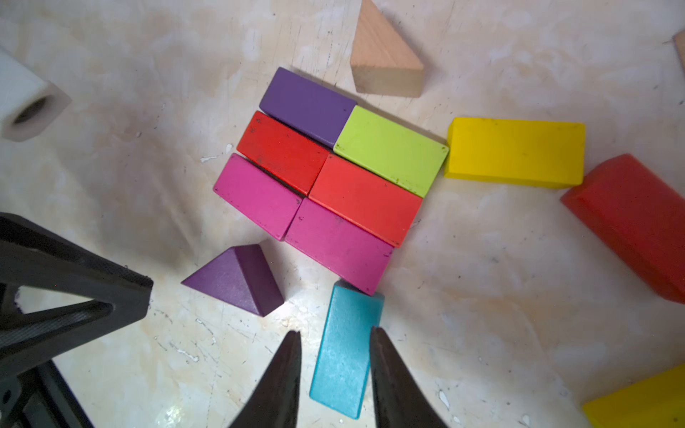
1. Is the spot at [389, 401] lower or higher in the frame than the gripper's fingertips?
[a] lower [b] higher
[a]
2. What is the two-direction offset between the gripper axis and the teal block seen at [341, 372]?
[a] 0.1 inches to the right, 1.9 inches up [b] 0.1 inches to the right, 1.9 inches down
[b]
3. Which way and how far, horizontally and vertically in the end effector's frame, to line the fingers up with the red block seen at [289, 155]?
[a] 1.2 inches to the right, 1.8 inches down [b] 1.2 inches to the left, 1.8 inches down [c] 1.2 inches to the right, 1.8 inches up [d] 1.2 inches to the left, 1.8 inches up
[d]
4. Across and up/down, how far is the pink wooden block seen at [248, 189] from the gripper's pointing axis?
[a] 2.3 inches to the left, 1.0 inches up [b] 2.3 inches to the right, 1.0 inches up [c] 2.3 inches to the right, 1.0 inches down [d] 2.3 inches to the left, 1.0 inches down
[a]
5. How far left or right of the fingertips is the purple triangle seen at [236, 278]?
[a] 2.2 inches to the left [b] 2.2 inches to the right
[a]
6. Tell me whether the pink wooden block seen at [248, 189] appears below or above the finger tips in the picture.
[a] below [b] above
[b]
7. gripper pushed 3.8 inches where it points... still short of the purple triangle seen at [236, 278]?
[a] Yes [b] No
[b]
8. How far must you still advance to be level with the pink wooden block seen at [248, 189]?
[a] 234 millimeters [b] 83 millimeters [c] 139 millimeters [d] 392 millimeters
[b]
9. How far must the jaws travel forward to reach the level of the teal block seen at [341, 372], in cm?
1.9 centimeters
